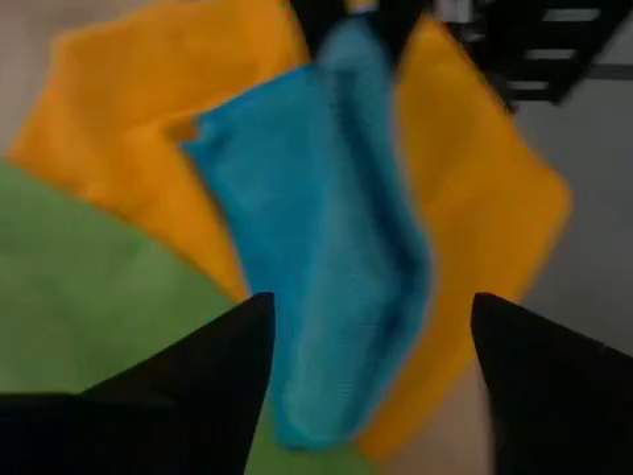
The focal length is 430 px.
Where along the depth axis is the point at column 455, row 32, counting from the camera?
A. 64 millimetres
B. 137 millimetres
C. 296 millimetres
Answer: C.
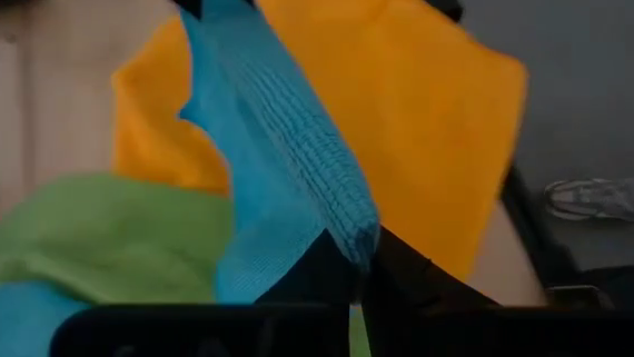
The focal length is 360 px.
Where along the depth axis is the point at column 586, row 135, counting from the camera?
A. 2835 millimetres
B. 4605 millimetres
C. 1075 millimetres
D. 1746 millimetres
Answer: C.
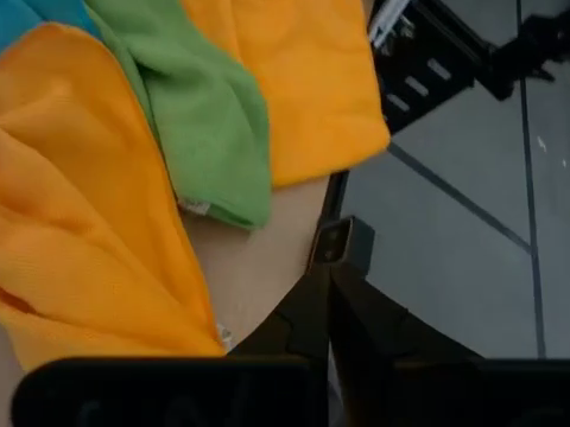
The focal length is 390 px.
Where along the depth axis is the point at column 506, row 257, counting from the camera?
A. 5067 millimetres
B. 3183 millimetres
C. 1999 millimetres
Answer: C.
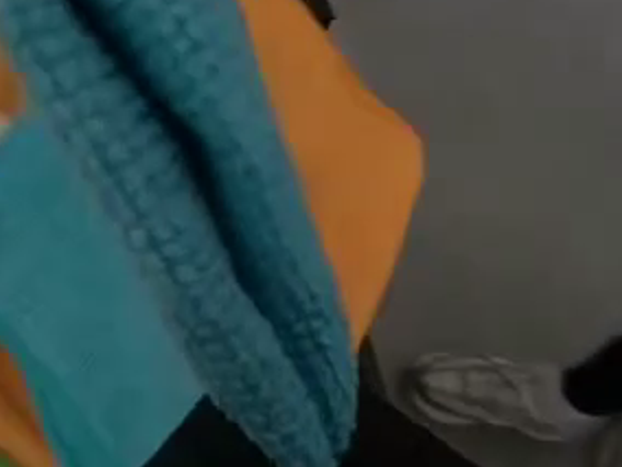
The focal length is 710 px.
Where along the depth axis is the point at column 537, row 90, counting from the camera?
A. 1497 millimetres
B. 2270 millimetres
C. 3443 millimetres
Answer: A.
